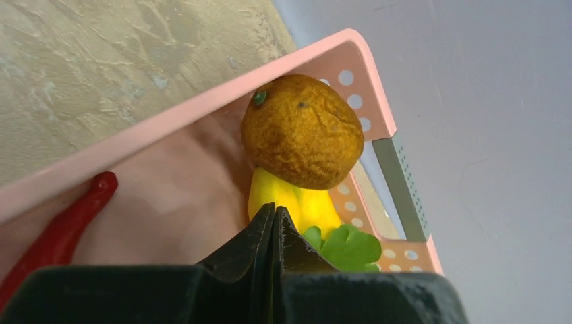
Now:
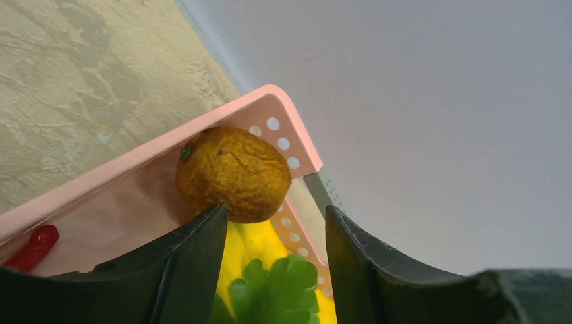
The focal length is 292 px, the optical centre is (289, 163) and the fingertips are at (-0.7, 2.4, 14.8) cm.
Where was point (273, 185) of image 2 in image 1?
[347, 153]
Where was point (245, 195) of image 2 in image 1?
[317, 158]
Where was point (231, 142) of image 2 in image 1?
[313, 95]
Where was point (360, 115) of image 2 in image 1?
[433, 77]
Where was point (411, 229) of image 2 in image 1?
[467, 210]
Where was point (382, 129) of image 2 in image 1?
[457, 95]
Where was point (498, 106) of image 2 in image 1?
out of view
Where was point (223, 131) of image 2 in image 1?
[306, 81]
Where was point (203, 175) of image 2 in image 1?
[278, 128]
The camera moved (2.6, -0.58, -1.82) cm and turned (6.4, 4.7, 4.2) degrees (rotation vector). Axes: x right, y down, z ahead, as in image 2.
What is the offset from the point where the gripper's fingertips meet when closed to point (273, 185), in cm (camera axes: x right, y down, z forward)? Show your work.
Same point in image 1: (347, 153)
Lens distortion: small
With the camera's turn undone = (347, 153) rotated by (-6.4, -4.7, -4.2) degrees = (323, 182)
Disparity in x = 323 - 273 = 50 px
Pixels from centre = 323 - 289 = 34 px
Depth = (focal length · move right - pixels from centre · move ahead) / disparity = (292 · 2.6 - 34 · (-1.82)) / 50 = (759.2 - (-61.88)) / 50 = 821.08 / 50 = 16.4 cm
Right of the camera = (x - centre x) · depth / focal length = (273 - 289) · 16.4 / 292 = -0.9 cm
Down from the camera = (y - centre y) · depth / focal length = (185 - 163) · 16.4 / 292 = 1.2 cm
From the fingertips = (right, down, depth) - fingertips = (-0.9, 1.2, 16.4) - (-0.7, 2.4, 14.8) = (-0.2, -1.2, 1.6) cm
If I closed now, would that point be between the fingertips? no
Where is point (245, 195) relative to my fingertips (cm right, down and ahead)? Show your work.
Same point in image 1: (317, 158)
Lens distortion: small
With the camera's turn undone = (317, 158) rotated by (-6.4, -4.7, -4.2) degrees = (294, 189)
Disparity in x = 294 - 245 = 49 px
Pixels from centre = 294 - 289 = 5 px
Depth = (focal length · move right - pixels from centre · move ahead) / disparity = (292 · 2.6 - 5 · (-1.82)) / 49 = (759.2 - (-9.1)) / 49 = 768.3 / 49 = 15.7 cm
Right of the camera = (x - centre x) · depth / focal length = (245 - 289) · 15.7 / 292 = -2.4 cm
Down from the camera = (y - centre y) · depth / focal length = (195 - 163) · 15.7 / 292 = 1.7 cm
From the fingertips = (right, down, depth) - fingertips = (-2.4, 1.7, 15.7) - (-0.7, 2.4, 14.8) = (-1.7, -0.7, 0.9) cm
If I closed now, would that point be between the fingertips? maybe
